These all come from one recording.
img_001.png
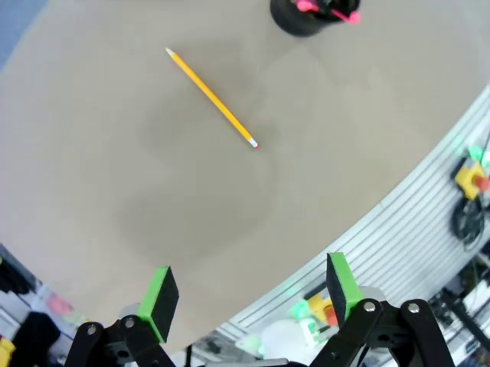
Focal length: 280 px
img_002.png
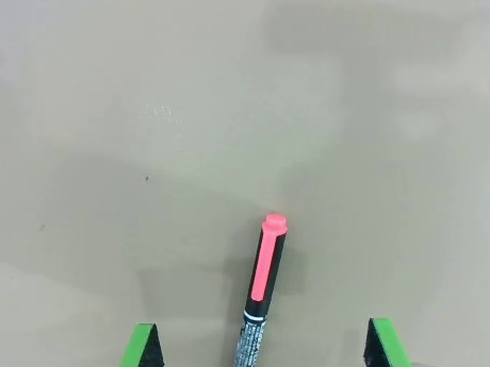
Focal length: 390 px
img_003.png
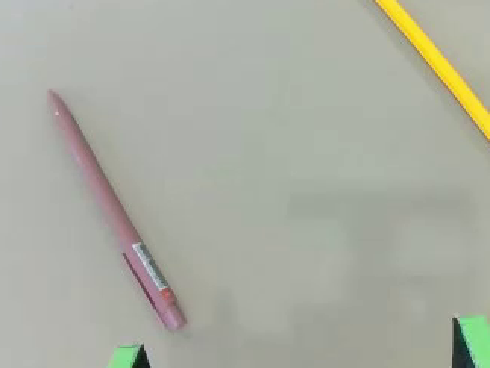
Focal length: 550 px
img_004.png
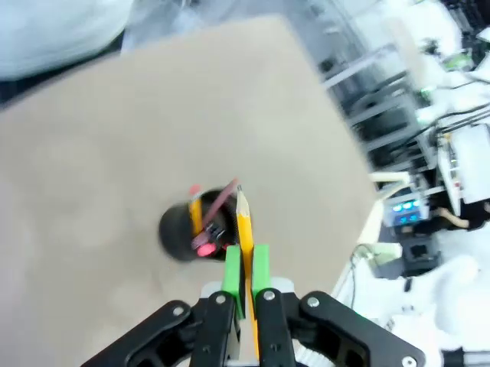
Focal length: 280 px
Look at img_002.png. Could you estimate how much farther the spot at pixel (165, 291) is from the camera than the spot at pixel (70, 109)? around 2.3 centimetres
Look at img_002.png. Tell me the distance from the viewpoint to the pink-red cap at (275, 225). around 15.7 centimetres
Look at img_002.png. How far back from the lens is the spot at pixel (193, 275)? around 17.4 centimetres
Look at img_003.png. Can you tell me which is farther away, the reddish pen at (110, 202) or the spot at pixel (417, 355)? the reddish pen at (110, 202)
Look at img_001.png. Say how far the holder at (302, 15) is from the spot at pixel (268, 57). around 9.6 centimetres
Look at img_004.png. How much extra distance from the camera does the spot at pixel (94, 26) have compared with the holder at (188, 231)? around 8.6 centimetres
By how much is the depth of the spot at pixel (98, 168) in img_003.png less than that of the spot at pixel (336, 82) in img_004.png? 198.7 centimetres
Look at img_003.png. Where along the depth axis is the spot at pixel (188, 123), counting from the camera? around 27.1 centimetres
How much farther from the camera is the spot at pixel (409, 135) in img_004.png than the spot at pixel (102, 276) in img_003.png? 173.5 centimetres
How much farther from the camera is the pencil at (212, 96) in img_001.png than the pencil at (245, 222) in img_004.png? 20.5 centimetres
